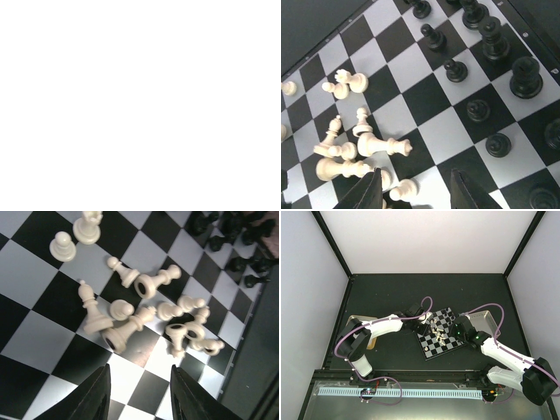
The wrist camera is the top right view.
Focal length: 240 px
Input: Distance the end effector must still advance to draw level with the fallen white pawn located at x=406, y=187?
Output: 5.5 centimeters.
Input: Seen from my wrist camera, is the fallen white pawn located at x=406, y=187 above or below my line, and how far?
Output: A correction of 5.8 centimeters down.
Input: Determine the left-right offset of the fallen white pawn located at x=406, y=187 from the fingertips.
Output: 0.6 centimeters left or so.
